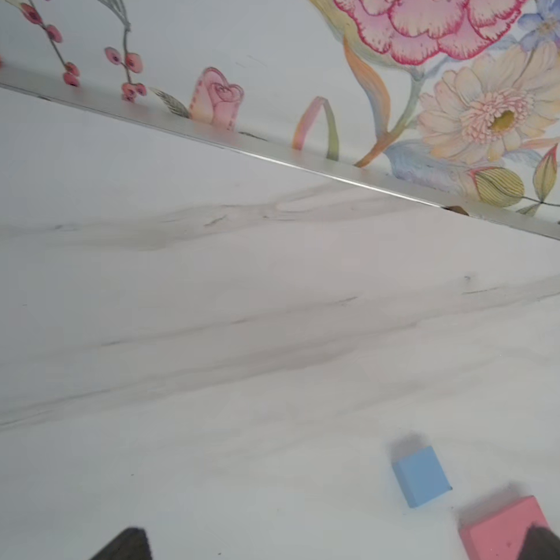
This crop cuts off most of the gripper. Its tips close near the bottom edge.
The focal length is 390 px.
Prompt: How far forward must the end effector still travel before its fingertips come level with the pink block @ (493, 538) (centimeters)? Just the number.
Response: 11

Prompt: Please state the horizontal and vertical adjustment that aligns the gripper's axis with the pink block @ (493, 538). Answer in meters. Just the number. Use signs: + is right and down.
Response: (+0.11, +0.15)

